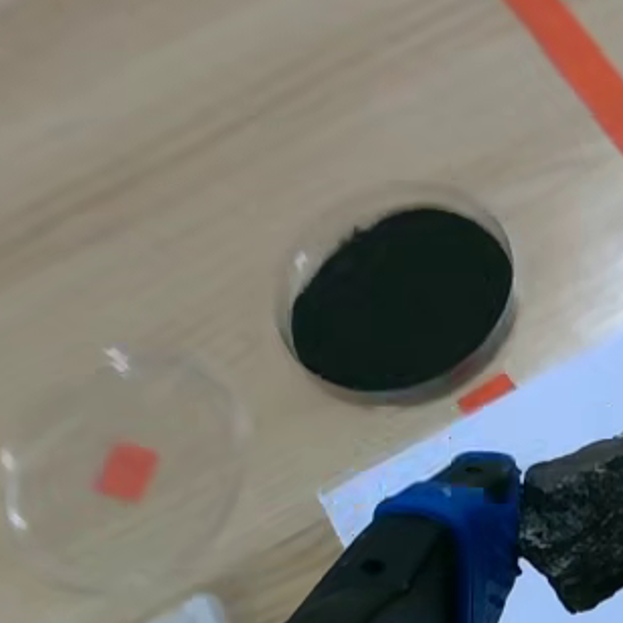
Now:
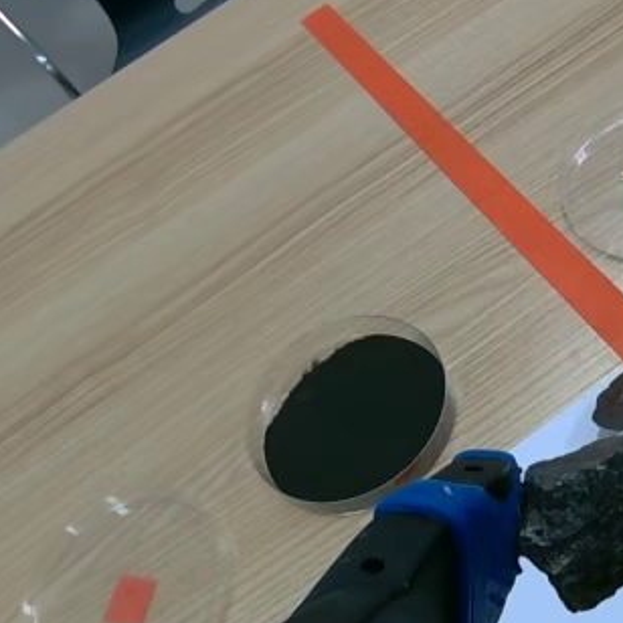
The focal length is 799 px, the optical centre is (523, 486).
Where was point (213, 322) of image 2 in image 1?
[239, 163]
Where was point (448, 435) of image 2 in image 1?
[508, 331]
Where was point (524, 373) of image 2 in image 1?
[601, 270]
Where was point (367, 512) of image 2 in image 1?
[407, 405]
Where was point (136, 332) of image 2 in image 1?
[146, 163]
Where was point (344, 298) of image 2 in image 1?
[397, 156]
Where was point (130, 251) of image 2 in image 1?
[143, 66]
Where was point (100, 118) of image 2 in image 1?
out of view
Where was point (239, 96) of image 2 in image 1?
out of view
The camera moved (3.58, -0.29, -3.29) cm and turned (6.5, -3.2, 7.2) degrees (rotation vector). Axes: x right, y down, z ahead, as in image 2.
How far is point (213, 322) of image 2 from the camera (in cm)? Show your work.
Same point in image 1: (239, 163)
Lens distortion: small
Corrected for the turn = (239, 163) rotated by (-6.5, 3.2, -7.2) degrees = (267, 302)
Disparity in x = 267 - 213 = 54 px
Pixels from centre = 267 - 523 = -256 px
Depth = (focal length * move right - pixels from centre * move ahead) / disparity = (799 * 3.58 - (-256) * (-3.29)) / 54 = (2860.42 - 842.24) / 54 = 2018.18 / 54 = 37.4 cm
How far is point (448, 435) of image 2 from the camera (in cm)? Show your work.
Same point in image 1: (508, 331)
Lens distortion: small
Corrected for the turn = (508, 331) rotated by (-6.5, 3.2, -7.2) degrees = (539, 423)
Disparity in x = 539 - 448 = 91 px
Pixels from centre = 539 - 523 = 16 px
Depth = (focal length * move right - pixels from centre * move ahead) / disparity = (799 * 3.58 - 16 * (-3.29)) / 91 = (2860.42 - (-52.64)) / 91 = 2913.06 / 91 = 32.0 cm
